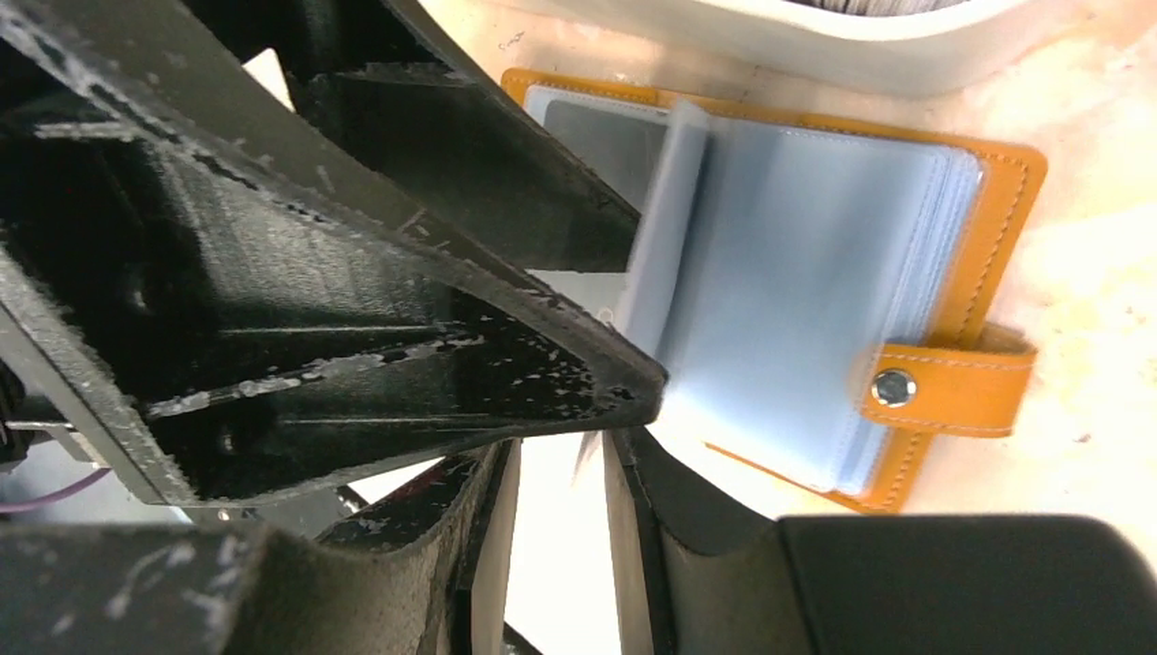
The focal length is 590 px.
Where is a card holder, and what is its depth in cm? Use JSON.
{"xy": [857, 464], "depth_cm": 16.3}
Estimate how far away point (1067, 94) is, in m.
0.13
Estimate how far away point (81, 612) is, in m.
0.03
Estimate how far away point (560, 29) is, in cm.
19.6
